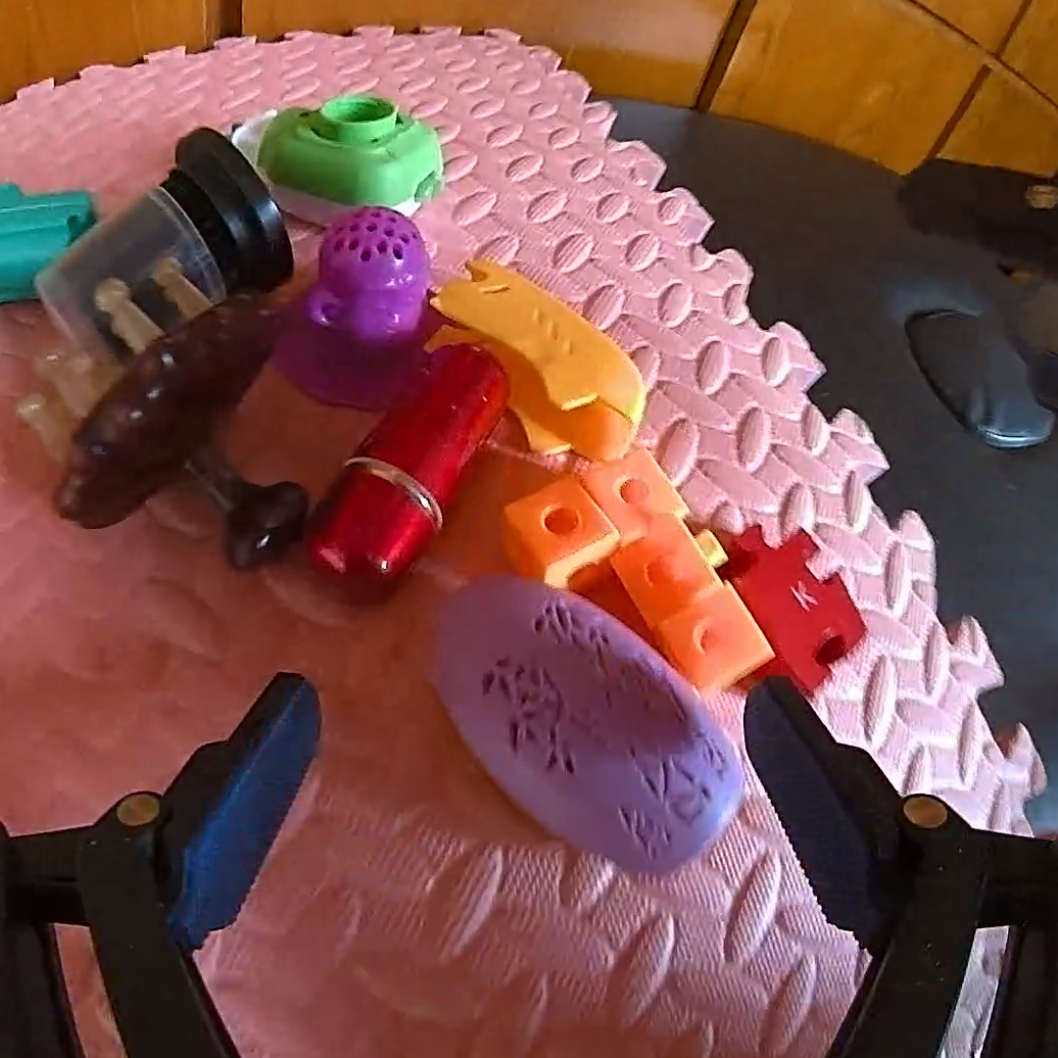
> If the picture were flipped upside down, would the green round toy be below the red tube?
yes
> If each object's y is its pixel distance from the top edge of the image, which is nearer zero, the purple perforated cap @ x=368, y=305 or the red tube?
the purple perforated cap
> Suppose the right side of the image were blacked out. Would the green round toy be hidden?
no
